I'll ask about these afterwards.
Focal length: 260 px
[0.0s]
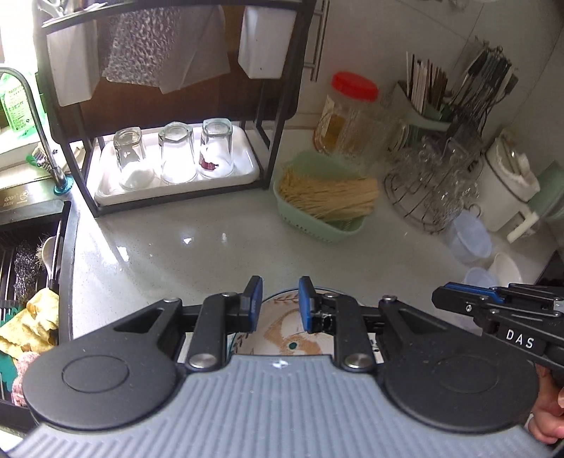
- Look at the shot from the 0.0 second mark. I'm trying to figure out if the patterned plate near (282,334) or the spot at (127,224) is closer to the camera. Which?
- The patterned plate near (282,334)
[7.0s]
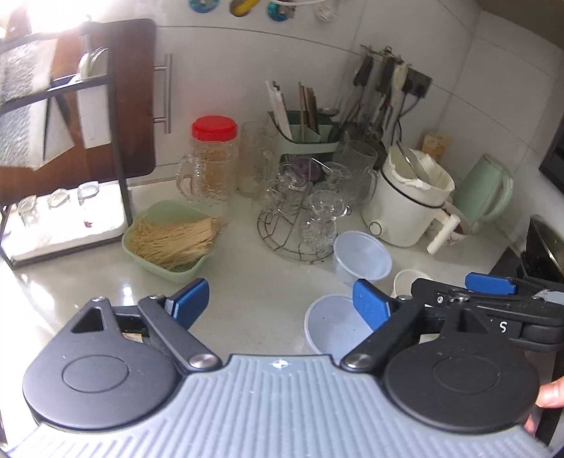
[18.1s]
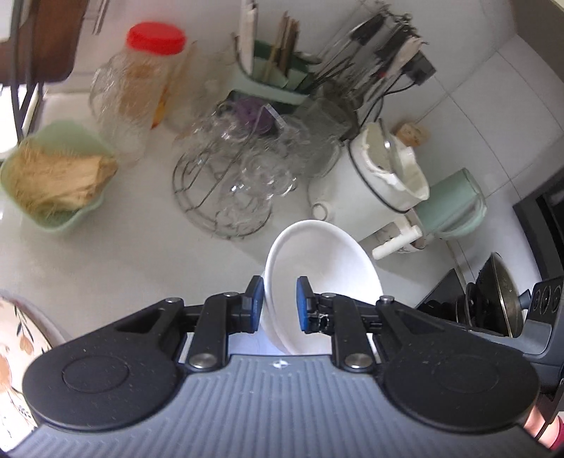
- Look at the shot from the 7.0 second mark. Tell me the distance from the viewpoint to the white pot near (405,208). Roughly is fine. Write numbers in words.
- Five hundred fifteen millimetres
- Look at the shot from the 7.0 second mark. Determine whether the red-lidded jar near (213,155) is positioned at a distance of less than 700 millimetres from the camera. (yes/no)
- Yes
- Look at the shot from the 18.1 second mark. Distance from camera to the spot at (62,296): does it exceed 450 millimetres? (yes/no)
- No
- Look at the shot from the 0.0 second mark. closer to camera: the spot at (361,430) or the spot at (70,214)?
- The spot at (361,430)
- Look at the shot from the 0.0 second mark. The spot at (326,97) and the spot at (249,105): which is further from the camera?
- The spot at (326,97)
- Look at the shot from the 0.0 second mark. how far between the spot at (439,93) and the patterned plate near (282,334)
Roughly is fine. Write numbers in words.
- Five hundred eighty-three millimetres
